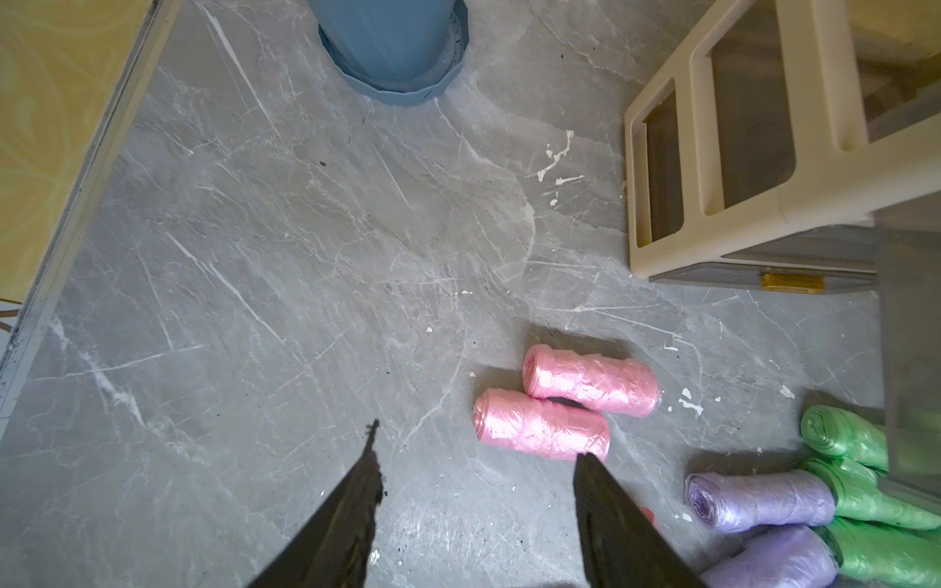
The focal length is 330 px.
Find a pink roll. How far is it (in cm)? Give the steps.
Location: (521, 423)
Opposite edges: (474, 411), (609, 441)
Size in the image = sqrt((609 - 474)**2 + (441 - 411)**2) = 138 px
Physical size ~ 10.1 cm
Depth = focal length * physical size / size in the image = 330 * 10.1 / 138 = 24.2 cm
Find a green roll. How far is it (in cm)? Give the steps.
Location: (838, 433)
Opposite edges: (841, 456), (852, 413)
Size in the image = sqrt((852 - 841)**2 + (456 - 413)**2) = 44 px
Physical size ~ 3.5 cm
Depth = focal length * physical size / size in the image = 330 * 3.5 / 44 = 26.2 cm
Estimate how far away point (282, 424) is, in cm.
25.1
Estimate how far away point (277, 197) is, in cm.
27.6
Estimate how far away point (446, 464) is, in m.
0.261
